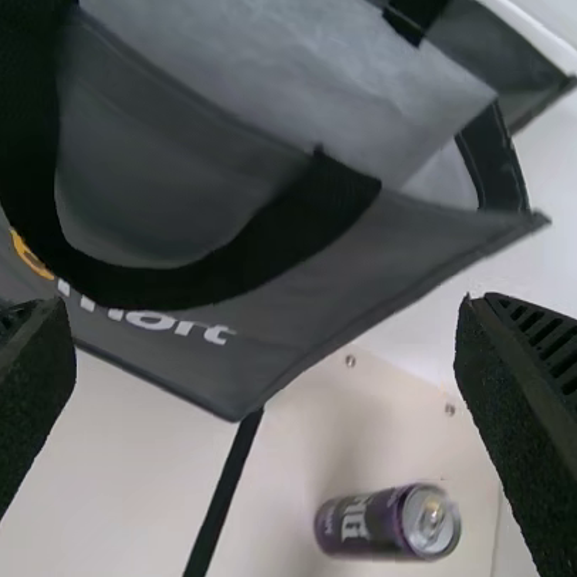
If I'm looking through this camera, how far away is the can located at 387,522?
approximately 0.431 m
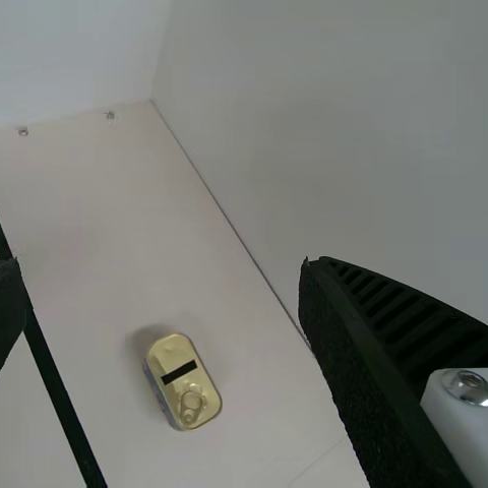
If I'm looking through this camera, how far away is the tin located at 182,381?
approximately 0.434 m
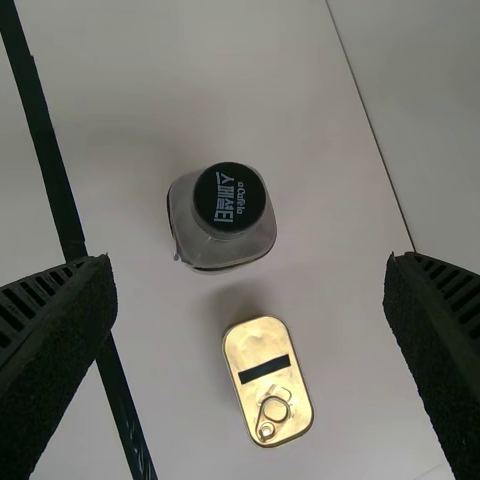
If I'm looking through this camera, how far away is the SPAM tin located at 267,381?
approximately 0.315 m
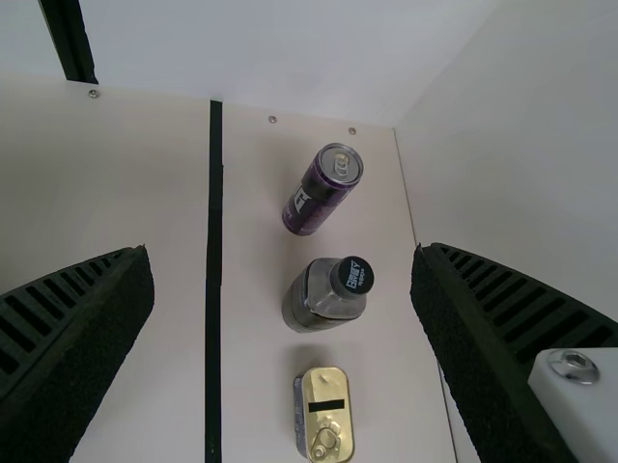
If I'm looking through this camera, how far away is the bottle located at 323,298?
approximately 0.381 m
